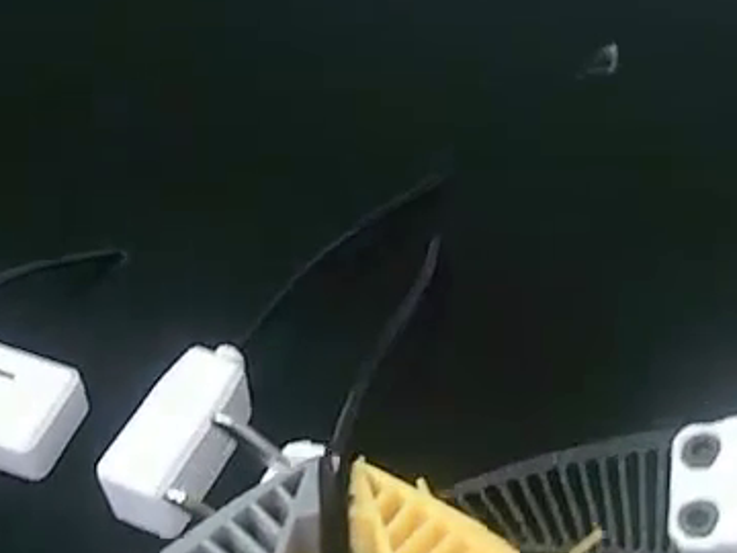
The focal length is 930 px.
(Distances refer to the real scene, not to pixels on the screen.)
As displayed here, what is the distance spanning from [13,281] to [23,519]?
8.9 cm

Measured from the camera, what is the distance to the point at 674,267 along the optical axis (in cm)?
34.9

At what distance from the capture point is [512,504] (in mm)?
149

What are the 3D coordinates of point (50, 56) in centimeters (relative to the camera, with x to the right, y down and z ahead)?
(-12.9, -8.9, 39.8)

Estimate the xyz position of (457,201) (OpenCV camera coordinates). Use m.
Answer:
(0.035, -0.029, 0.363)

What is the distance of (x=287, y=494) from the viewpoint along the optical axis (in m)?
0.109

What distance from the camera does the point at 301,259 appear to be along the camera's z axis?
13.28 inches

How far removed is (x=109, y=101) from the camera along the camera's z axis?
38.4 centimetres

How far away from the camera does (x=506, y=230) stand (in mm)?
355

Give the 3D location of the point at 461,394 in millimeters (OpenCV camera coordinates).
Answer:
(31, 39, 303)

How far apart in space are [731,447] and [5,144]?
1.007ft

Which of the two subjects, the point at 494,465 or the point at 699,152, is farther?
the point at 699,152

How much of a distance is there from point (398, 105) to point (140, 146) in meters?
0.106

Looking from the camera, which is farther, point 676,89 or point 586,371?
point 676,89

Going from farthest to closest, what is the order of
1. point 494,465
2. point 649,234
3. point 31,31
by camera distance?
point 31,31 → point 649,234 → point 494,465

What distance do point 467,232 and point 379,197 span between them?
0.120ft

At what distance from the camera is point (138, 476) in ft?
0.809

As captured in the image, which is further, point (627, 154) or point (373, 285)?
point (627, 154)

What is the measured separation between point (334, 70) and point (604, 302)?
0.519 ft

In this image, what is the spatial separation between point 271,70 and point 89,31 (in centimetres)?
7.8

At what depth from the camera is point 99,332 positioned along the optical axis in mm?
309

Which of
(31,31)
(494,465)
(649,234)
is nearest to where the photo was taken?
(494,465)

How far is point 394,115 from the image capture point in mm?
393
